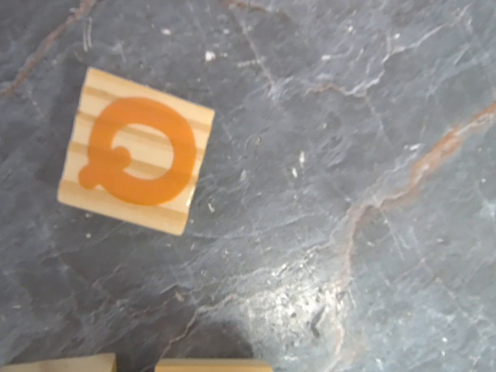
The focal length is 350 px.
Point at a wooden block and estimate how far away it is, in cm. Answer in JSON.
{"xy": [140, 132], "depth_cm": 8.0}
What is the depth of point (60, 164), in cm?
9.2
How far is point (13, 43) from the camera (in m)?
0.088
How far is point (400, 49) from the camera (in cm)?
10.3
